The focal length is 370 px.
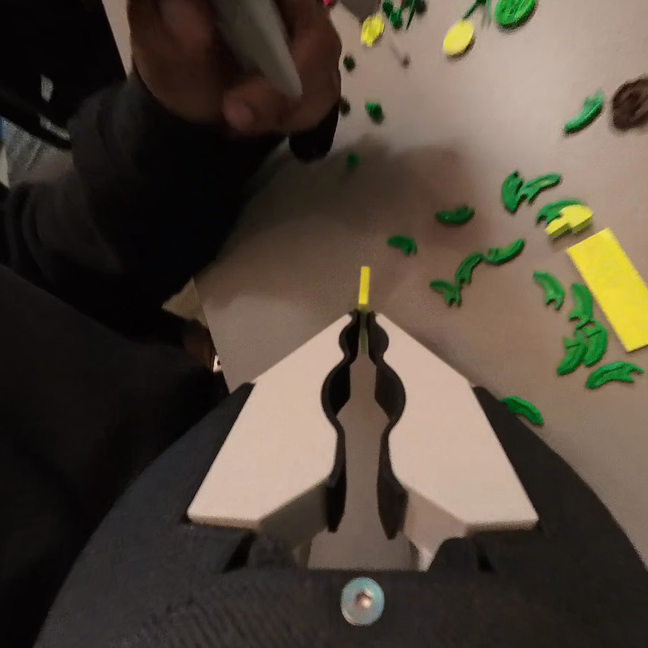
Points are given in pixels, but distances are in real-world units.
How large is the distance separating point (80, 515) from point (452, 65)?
31.4 cm

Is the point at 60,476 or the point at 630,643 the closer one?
the point at 630,643

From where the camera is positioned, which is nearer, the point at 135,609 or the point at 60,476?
the point at 135,609

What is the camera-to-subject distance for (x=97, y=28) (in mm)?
837

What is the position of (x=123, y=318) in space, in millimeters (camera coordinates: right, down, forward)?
(-165, -3, 332)

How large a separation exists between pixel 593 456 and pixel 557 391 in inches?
1.10

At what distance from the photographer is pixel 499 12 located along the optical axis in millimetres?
183

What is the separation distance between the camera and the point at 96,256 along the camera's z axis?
0.291 meters

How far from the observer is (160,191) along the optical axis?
0.241m

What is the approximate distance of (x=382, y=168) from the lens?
0.714ft

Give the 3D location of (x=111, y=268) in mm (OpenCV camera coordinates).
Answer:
(-152, -39, 291)

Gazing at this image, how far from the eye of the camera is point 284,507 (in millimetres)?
65

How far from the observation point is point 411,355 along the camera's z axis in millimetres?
103

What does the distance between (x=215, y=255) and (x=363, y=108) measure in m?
0.150

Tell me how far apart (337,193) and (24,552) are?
0.823 ft

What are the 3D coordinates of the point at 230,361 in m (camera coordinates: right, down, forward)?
(-0.066, 0.028, 0.275)

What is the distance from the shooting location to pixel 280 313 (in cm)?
25.1

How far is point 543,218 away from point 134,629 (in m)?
0.186

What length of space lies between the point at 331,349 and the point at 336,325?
0.042 feet

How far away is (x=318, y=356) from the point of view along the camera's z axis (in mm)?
106
